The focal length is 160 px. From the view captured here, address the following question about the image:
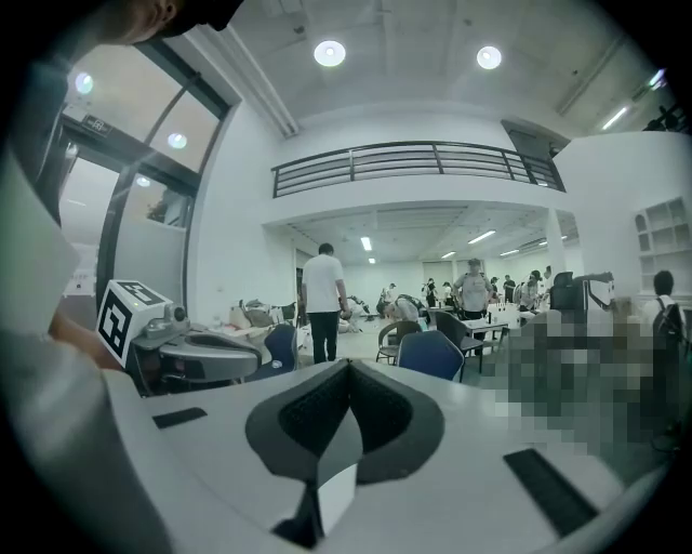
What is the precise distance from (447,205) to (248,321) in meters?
3.714

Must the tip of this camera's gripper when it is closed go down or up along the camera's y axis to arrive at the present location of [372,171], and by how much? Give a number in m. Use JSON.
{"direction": "up", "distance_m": 2.093}

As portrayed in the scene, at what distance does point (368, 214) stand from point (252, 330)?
3.129 meters

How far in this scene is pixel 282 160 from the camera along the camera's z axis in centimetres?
340.3

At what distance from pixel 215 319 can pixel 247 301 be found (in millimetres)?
739

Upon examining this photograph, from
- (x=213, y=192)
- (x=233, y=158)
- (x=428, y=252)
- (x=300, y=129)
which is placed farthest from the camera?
(x=428, y=252)

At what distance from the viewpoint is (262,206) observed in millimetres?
3040

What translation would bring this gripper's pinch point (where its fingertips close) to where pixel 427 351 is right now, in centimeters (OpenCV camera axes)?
(56.6, 47.1, 91.3)

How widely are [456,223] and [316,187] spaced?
348.9 cm

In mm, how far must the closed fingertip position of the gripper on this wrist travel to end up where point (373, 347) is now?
4216

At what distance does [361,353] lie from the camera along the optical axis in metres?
3.547

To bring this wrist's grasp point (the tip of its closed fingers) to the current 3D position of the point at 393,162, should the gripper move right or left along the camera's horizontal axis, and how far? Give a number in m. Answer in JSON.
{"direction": "right", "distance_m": 0.911}

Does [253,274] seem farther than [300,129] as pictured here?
No

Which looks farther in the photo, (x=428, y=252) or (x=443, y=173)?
(x=428, y=252)

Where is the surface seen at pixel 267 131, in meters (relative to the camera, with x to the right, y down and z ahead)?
(-1.940, -3.511, 2.949)

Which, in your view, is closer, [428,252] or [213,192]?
[213,192]

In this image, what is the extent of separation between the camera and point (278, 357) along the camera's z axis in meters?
1.702

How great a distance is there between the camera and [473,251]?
6127mm

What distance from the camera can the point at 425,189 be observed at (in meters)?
2.479

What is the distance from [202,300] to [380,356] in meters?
2.674

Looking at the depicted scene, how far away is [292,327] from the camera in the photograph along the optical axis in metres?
1.766

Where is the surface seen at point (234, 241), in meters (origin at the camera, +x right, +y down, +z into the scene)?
(-1.924, -0.584, 2.417)

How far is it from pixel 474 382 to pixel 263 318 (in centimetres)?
294.1

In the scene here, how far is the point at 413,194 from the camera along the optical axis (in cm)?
251.2

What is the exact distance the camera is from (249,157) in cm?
256.5

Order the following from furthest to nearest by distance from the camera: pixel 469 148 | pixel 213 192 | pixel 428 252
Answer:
pixel 428 252
pixel 469 148
pixel 213 192

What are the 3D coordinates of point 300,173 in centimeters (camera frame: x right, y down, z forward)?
(-103.7, -223.6, 314.9)
